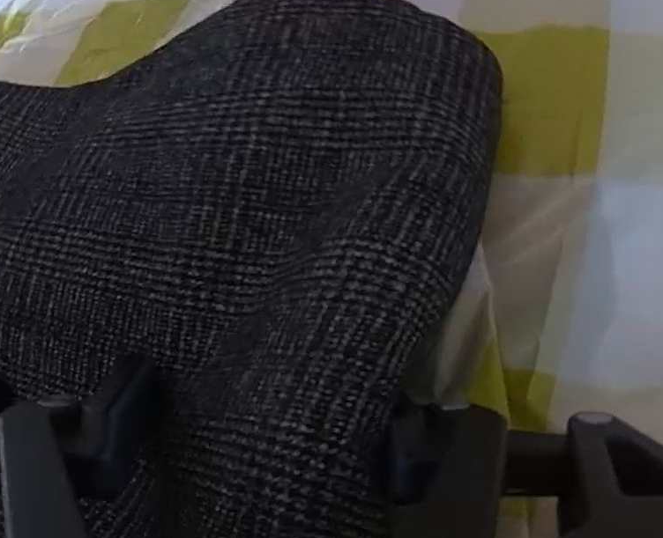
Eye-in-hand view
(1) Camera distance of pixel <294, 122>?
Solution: About 16.3 centimeters.
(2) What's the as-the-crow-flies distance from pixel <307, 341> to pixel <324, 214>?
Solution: About 3.7 centimeters.
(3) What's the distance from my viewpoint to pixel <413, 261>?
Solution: About 14.2 centimeters.
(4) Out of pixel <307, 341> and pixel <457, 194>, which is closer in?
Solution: Pixel <307, 341>.
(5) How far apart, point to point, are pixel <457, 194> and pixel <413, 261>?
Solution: About 2.2 centimeters.
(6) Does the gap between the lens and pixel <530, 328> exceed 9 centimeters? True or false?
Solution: True.
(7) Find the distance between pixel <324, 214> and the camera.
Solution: About 15.4 centimeters.
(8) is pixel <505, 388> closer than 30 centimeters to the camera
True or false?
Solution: True.
